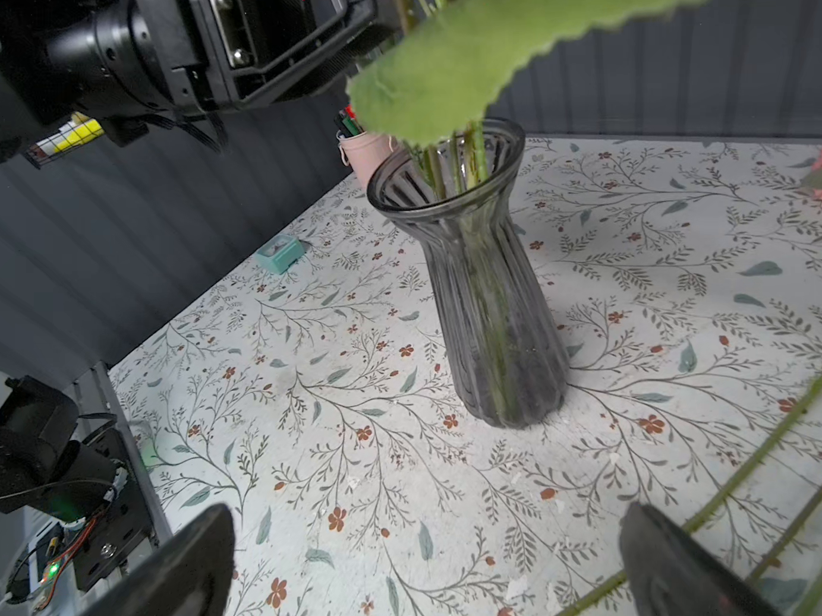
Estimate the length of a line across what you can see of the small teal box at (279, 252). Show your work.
Real span ≈ 6.9 cm
Opposite edges: (264, 267), (295, 238)
Span in the image = sqrt((295 - 264)^2 + (267 - 238)^2) = 42 px
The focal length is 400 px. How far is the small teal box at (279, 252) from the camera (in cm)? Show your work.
Depth = focal length * real span / span in the image = 400 * 6.9 / 42 = 65.7 cm
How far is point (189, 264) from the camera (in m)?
0.742
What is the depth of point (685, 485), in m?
0.272
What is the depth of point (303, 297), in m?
0.599
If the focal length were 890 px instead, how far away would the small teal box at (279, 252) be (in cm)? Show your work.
Depth = focal length * real span / span in the image = 890 * 6.9 / 42 = 146.2 cm
